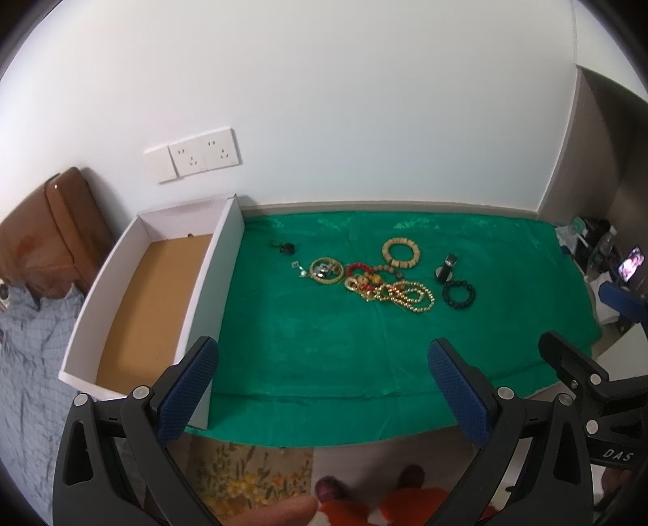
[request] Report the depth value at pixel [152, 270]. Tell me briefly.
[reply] The depth of pixel [152, 270] is 52.6 cm.
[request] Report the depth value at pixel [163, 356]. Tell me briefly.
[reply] The depth of pixel [163, 356] is 38.1 cm.
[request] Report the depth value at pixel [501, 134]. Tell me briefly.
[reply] The depth of pixel [501, 134] is 42.6 cm.
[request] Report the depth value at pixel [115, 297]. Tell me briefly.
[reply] The depth of pixel [115, 297] is 44.0 cm.
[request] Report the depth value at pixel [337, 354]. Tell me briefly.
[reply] The depth of pixel [337, 354] is 38.3 cm.
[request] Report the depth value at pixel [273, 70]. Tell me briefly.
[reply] The depth of pixel [273, 70] is 36.1 cm.
